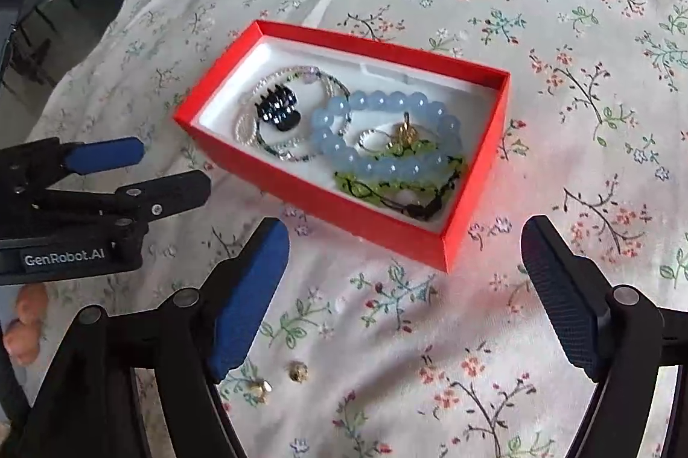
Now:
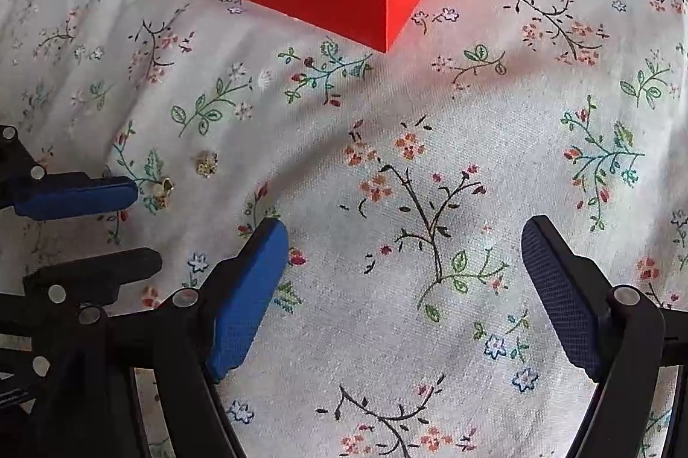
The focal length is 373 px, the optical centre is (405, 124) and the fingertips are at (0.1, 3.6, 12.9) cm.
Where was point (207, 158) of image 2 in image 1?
[297, 367]
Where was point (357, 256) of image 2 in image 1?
[433, 446]
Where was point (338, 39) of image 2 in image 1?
[403, 261]
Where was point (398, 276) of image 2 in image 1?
out of view
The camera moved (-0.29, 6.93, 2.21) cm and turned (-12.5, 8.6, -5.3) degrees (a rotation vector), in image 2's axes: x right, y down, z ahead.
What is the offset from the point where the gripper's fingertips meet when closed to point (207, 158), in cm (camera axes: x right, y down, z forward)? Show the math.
In image 1: (297, 367)
Lens distortion: too large to triangulate
Depth ≈ 14.7 cm
Right of the camera ≈ -8.7 cm
Down from the camera ≈ 1.5 cm
From the fingertips = (right, down, depth) - fingertips = (-8.7, 1.5, 14.7) - (0.1, 3.6, 12.9) = (-8.8, -2.1, 1.8) cm
Between the fingers? no
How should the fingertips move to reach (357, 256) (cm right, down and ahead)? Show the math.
In image 1: (433, 446)
Lens distortion: too large to triangulate
Depth ≈ 13.0 cm
Right of the camera ≈ -1.8 cm
Down from the camera ≈ 4.8 cm
From the fingertips = (right, down, depth) - fingertips = (-1.8, 4.8, 13.0) - (0.1, 3.6, 12.9) = (-1.9, 1.2, 0.1) cm
Between the fingers? maybe
